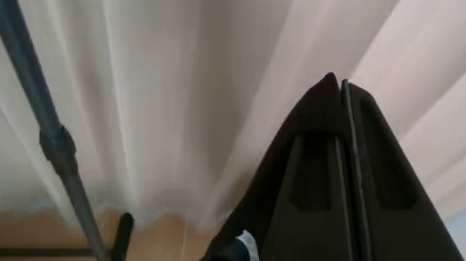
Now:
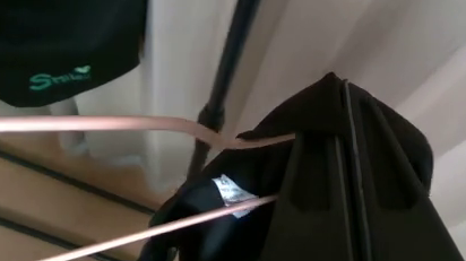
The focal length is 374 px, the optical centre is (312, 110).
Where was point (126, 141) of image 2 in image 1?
[23, 190]
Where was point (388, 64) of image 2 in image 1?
[243, 34]
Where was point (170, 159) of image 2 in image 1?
hidden
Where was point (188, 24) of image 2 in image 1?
hidden
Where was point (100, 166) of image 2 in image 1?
[4, 225]
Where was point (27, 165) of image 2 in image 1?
out of view
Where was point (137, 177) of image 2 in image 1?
[53, 223]
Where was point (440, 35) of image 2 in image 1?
out of view
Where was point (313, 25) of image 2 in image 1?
[154, 14]
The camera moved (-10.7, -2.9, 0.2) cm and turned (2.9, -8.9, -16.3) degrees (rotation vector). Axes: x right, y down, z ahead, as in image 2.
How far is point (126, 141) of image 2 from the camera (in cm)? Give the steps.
Match in image 1: (23, 190)
Lens distortion: too large to triangulate
Depth: about 110.8 cm
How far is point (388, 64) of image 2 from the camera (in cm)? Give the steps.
Match in image 1: (243, 34)
Lens distortion: small
With the camera's turn undone = (243, 34) rotated by (-2.9, 8.9, 16.3) degrees = (322, 46)
Disparity in x = 322 - 388 = -66 px
Pixels from centre = 322 - 312 = 10 px
Depth = (focal length * move right - pixels from centre * move ahead) / disparity = (374 * (-10.7) - 10 * 0.2) / (-66) = (-4001.8 - 2) / (-66) = -4003.8 / (-66) = 60.7 cm
